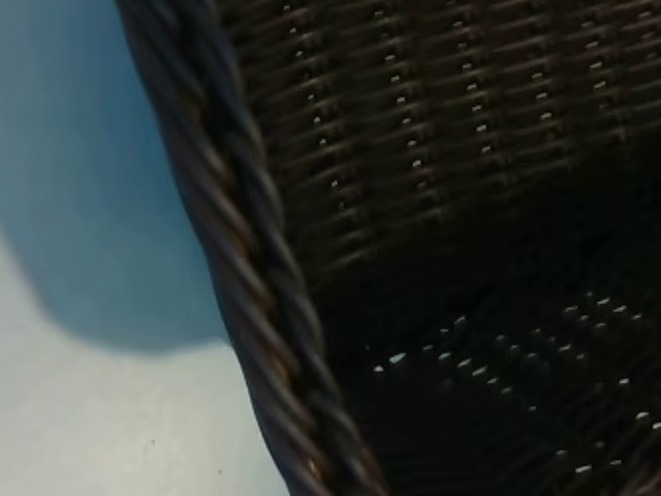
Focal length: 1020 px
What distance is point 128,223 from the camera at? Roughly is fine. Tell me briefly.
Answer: 23 cm or so.
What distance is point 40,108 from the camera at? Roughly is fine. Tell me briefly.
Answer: 22 cm or so.
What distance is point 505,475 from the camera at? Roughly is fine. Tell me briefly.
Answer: 21 cm or so.
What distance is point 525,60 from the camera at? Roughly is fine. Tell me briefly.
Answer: 26 cm or so.
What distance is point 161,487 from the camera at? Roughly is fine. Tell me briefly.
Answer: 25 cm or so.
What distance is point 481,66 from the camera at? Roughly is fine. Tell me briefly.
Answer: 25 cm or so.
